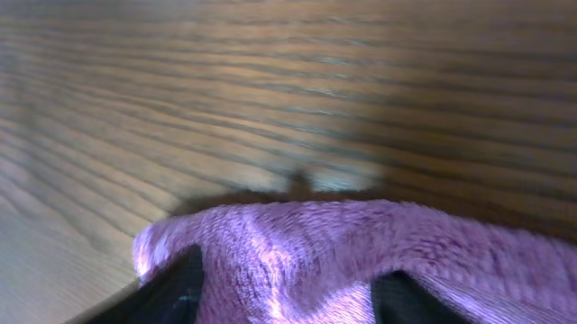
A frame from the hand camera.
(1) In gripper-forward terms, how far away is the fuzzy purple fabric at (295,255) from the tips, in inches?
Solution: 0.6 inches along the approach axis.
